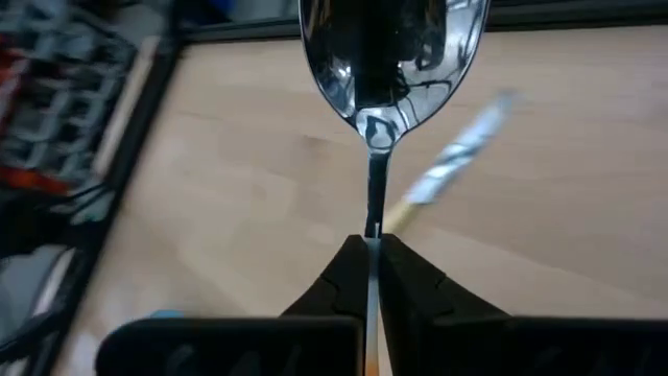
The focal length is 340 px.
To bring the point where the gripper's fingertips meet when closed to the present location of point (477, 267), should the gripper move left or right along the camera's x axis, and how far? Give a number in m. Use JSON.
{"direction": "right", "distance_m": 0.084}

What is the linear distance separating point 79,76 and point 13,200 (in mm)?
1695

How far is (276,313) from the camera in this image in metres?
0.310

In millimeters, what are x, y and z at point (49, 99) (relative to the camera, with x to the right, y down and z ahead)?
(-1447, -456, 1693)

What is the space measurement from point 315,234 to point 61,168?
2084 mm

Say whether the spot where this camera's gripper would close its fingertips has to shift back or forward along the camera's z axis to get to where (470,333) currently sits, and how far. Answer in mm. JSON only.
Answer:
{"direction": "back", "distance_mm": 65}

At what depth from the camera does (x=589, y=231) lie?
0.195 metres

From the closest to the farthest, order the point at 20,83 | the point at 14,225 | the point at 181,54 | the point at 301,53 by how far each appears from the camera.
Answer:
the point at 301,53, the point at 14,225, the point at 181,54, the point at 20,83

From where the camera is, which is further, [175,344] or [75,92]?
[75,92]

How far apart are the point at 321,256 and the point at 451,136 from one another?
0.482 feet

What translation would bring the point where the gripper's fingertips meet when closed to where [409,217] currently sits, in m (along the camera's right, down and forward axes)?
(0.047, 0.003, 0.152)

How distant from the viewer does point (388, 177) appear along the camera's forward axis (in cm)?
28.0

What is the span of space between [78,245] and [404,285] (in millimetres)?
632

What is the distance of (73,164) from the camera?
5.979 feet

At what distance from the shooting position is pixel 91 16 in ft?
5.939

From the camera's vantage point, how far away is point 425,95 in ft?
0.321

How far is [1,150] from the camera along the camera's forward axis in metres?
1.625

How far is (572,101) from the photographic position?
0.714 ft

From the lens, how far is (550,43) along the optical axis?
235 mm

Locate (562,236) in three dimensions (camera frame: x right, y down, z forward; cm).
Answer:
(13.7, 2.8, 20.3)

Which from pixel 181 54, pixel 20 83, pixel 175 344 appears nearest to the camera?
pixel 175 344

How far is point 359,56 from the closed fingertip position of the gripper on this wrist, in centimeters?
5.8

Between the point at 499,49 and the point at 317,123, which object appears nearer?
the point at 499,49

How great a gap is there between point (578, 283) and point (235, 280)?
295 mm

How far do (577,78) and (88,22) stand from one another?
7.549ft

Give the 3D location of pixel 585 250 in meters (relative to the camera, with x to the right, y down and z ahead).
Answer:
(0.145, 0.035, 0.194)

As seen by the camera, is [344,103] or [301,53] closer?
[344,103]
